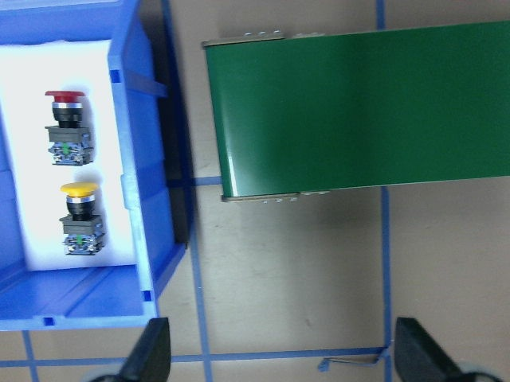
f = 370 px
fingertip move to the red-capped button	210 millimetres to the left / 130 millimetres up / 226 millimetres forward.
